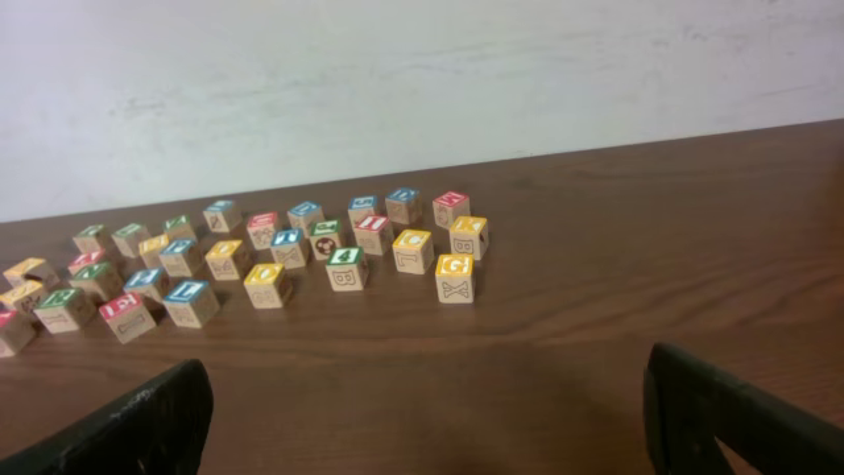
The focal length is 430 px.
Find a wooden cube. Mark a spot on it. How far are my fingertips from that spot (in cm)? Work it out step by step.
Where the fingertips would meet: at (416, 392), depth ≈ 9.5 cm
Wooden cube: at (66, 310), depth ≈ 39.7 cm
Forward = object depth - fingertip depth = 39.7 - 9.5 = 30.2 cm
Right of the fingertips ≈ -32.9 cm
Down from the fingertips ≈ 3.6 cm
Total distance = √(forward² + right² + down²) = √(30.2² + (-32.9)² + 3.6²) = 44.8 cm
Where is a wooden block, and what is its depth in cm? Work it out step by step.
Position in the image: (455, 276)
Edge pixels: (454, 255), (454, 302)
Size in the image = 302 - 255 = 47 px
Physical size ≈ 4.0 cm
Distance = focal length · physical size / size in the image = 430 · 4.0 / 47 = 36.6 cm
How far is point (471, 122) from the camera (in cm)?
57.9
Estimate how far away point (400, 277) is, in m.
0.41
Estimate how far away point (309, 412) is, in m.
0.29
